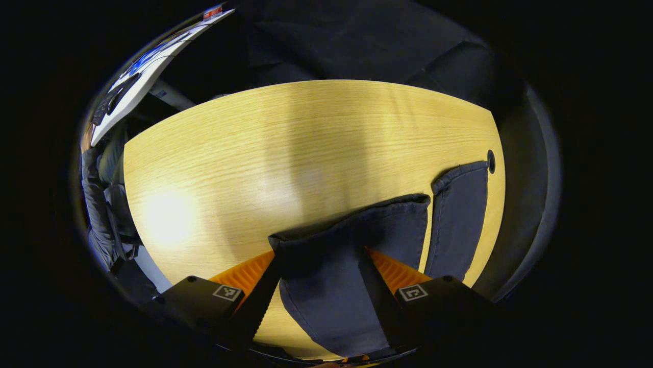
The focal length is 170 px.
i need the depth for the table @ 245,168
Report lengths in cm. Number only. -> 11.5
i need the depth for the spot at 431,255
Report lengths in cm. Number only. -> 16.7
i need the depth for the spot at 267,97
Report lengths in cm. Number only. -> 11.0
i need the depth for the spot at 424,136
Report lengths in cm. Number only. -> 14.4
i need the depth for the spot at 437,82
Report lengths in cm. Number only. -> 34.2
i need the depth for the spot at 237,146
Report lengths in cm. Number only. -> 11.1
